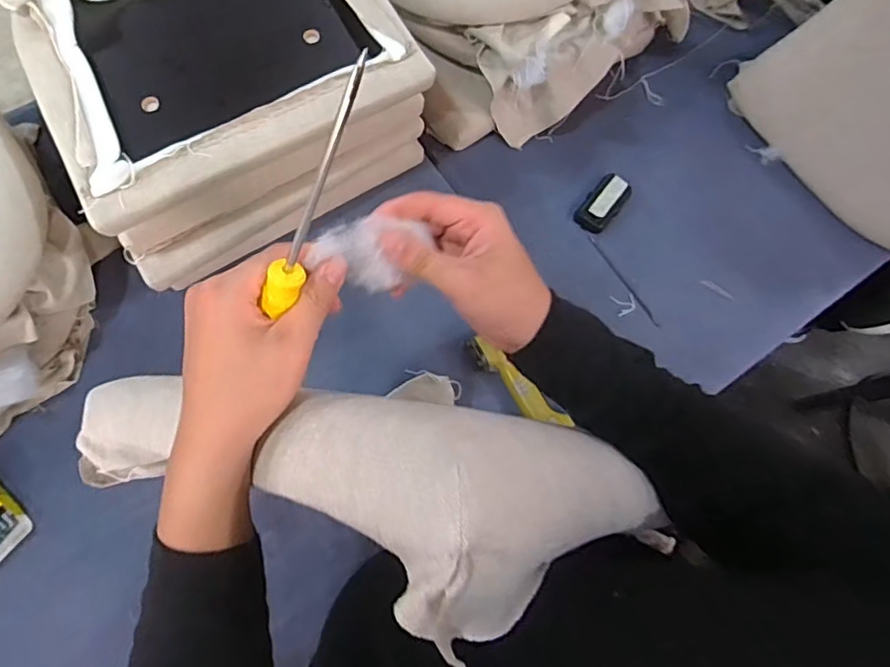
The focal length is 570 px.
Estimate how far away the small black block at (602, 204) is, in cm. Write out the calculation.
Edges: (622, 177), (583, 230)
True size ~ 10.3 cm
Size in pixels = sqrt((622 - 583)**2 + (230 - 177)**2) = 66 px
Distance = focal length * true size / size in pixels = 570 * 10.3 / 66 = 89.0 cm
